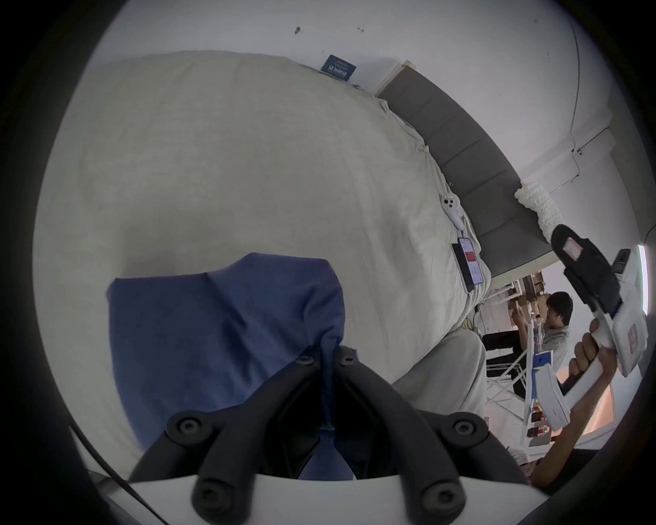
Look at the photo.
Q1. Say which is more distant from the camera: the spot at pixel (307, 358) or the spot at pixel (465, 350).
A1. spot at pixel (465, 350)

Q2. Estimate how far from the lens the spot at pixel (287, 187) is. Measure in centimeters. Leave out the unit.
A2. 26

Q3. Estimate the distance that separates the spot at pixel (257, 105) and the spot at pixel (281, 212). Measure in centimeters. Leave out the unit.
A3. 28

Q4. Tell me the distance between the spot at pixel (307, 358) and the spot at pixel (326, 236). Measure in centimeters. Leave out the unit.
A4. 19

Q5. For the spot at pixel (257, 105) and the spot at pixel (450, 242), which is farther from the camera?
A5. spot at pixel (450, 242)

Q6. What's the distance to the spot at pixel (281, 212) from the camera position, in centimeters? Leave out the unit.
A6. 24

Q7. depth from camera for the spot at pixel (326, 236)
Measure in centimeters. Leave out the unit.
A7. 27

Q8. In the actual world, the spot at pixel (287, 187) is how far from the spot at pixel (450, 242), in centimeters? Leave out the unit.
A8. 48

